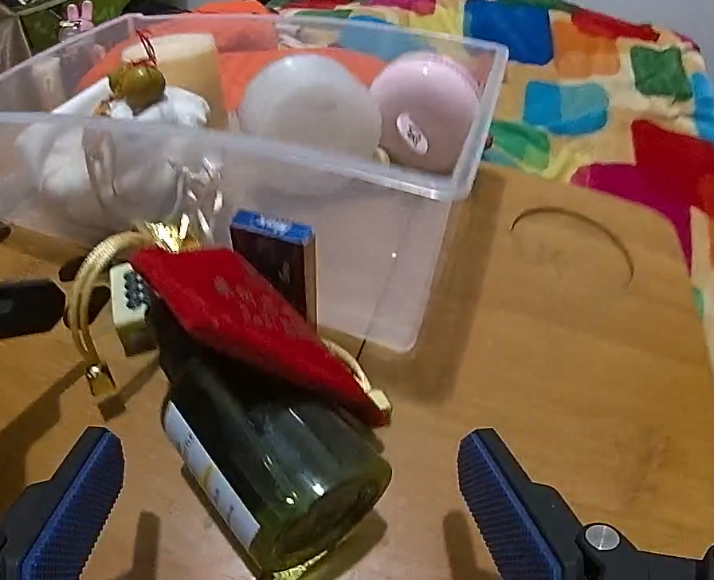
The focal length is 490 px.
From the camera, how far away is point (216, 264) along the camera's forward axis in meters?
0.133

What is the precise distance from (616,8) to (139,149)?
1.696m

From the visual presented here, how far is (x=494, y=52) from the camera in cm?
22.6

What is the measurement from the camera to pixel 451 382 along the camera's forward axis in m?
0.172

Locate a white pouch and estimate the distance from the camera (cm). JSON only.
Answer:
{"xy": [73, 162], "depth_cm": 17.6}

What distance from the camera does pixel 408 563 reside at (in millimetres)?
126

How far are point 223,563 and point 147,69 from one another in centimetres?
18.9

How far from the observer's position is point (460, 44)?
237 millimetres

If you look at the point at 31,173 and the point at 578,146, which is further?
the point at 578,146

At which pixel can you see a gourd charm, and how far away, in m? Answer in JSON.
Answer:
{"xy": [137, 82], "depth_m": 0.178}

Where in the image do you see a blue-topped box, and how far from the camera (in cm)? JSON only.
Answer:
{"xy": [274, 245], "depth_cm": 14.9}

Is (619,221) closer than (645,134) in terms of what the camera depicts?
Yes

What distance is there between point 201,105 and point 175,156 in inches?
2.67

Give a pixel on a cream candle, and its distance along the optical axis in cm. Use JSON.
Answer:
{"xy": [189, 58], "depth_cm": 22.6}

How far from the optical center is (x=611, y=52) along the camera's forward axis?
1.946ft

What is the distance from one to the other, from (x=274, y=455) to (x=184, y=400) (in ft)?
0.095

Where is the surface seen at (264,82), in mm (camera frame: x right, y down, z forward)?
(-40, -95, 208)

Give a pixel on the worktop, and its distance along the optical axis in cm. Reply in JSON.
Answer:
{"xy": [575, 337], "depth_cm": 19.1}

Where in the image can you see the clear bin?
[444, 178]

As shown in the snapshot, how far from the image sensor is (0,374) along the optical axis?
157 millimetres

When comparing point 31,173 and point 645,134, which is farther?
point 645,134

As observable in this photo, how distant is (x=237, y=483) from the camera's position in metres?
0.101

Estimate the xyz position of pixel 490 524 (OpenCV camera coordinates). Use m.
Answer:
(0.030, 0.049, 0.094)
